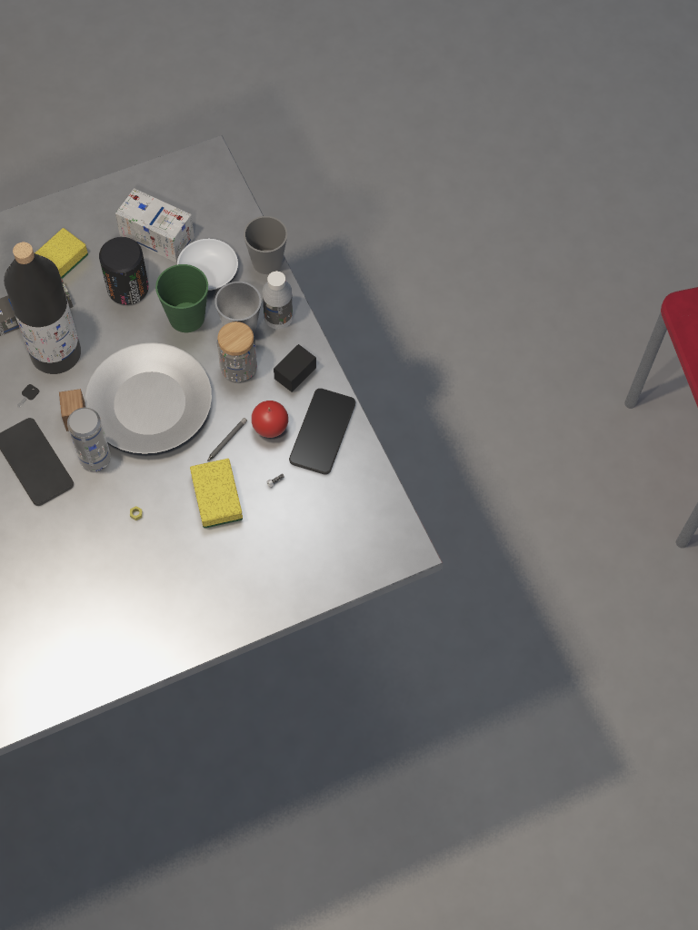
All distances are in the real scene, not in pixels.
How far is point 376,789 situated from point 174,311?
1.235 meters

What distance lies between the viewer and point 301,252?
12.314 feet

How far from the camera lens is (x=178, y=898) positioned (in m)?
3.045

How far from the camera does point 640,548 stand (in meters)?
3.410

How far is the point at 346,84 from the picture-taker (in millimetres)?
3996

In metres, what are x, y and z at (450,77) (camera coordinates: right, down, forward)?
(0.279, -1.067, 4.013)

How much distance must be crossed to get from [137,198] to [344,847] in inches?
56.39

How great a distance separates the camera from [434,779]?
3.164 meters

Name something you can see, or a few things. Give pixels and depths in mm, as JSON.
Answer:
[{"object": "bottle", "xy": [277, 301], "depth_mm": 2477}, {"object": "box", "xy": [154, 224], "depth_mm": 2560}]

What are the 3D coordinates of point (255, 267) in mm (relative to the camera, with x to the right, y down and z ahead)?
(-166, -352, 2594)

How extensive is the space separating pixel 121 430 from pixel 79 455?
101 mm

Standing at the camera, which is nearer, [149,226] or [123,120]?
[149,226]

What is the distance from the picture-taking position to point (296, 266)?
3.735m

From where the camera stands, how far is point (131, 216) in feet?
8.422

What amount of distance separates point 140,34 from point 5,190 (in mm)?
624

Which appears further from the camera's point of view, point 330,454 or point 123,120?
point 123,120

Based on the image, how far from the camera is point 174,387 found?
8.190 feet

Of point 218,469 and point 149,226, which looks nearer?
point 218,469
